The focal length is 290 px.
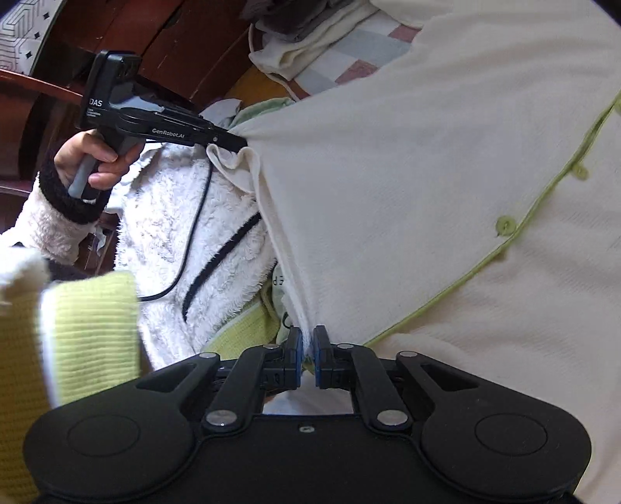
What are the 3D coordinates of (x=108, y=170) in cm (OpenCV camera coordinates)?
(-19.7, -9.9, 22.9)

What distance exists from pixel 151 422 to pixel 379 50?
479 millimetres

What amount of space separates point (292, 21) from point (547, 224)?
0.490 metres

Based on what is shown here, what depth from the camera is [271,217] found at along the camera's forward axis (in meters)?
0.218

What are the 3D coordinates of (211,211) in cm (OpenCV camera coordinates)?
(-9.1, -5.6, 26.6)

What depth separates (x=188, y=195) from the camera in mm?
285

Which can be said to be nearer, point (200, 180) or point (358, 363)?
point (358, 363)

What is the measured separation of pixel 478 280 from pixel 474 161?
0.342 feet

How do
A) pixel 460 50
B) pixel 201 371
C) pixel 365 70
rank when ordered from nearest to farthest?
pixel 201 371, pixel 460 50, pixel 365 70

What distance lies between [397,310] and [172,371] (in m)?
0.148

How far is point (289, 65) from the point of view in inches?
16.61

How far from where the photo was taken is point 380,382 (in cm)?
7.3

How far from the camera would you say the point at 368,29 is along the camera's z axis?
1.174 feet

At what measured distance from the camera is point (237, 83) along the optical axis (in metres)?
0.657

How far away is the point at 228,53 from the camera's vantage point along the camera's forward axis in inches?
23.57

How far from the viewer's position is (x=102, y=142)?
211 mm

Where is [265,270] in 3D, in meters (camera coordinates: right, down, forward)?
(-0.033, 0.001, 0.235)

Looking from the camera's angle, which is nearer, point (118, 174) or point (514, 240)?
point (514, 240)

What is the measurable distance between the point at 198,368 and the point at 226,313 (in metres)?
0.159

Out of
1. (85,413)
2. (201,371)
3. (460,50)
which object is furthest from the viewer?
(460,50)

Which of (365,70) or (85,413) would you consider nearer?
(85,413)

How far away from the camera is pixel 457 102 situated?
22.6 cm

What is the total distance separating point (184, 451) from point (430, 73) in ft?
1.197
